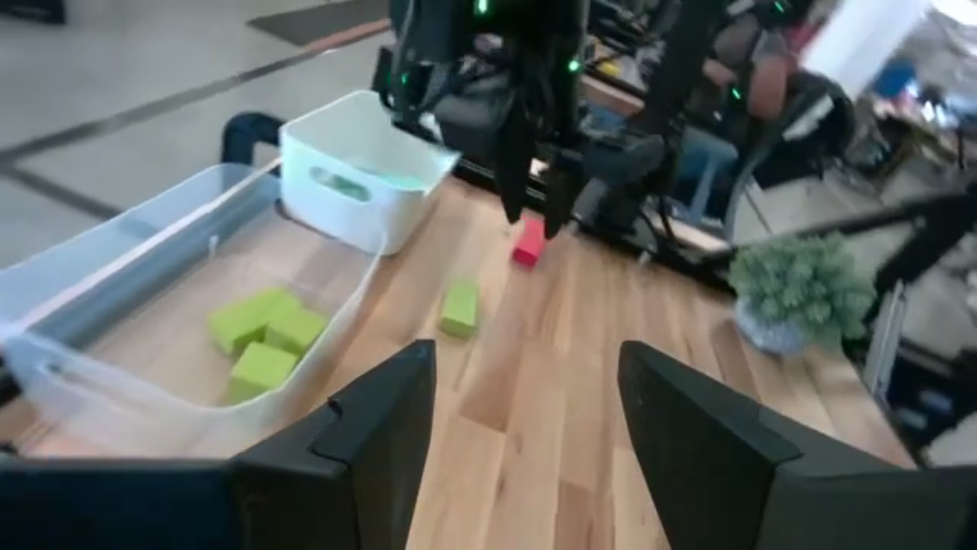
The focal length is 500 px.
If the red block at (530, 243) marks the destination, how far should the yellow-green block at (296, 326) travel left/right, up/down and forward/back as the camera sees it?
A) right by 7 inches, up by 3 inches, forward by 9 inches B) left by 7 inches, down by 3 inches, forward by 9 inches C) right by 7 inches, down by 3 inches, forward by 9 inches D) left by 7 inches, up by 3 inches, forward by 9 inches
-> A
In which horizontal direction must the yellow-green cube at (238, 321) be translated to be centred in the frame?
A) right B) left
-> A
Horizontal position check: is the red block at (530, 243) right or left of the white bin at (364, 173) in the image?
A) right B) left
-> A
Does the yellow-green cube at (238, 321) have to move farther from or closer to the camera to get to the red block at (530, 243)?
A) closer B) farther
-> B
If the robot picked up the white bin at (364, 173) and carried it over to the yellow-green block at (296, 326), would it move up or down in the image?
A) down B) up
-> A
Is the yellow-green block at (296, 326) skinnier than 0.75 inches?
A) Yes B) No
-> B
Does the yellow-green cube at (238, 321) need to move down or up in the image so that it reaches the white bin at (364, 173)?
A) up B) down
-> A
